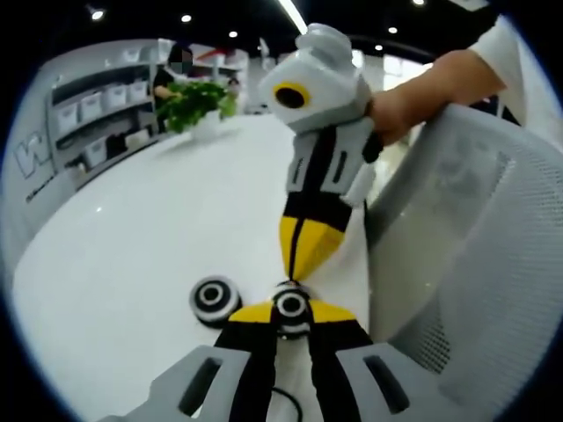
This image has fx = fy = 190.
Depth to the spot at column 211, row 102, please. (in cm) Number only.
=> 59.3
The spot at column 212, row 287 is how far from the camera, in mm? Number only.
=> 135
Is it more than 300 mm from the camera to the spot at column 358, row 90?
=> no
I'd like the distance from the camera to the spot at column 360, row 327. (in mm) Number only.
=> 74
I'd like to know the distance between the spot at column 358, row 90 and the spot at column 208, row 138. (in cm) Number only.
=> 75.9
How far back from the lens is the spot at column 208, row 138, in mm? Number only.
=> 710
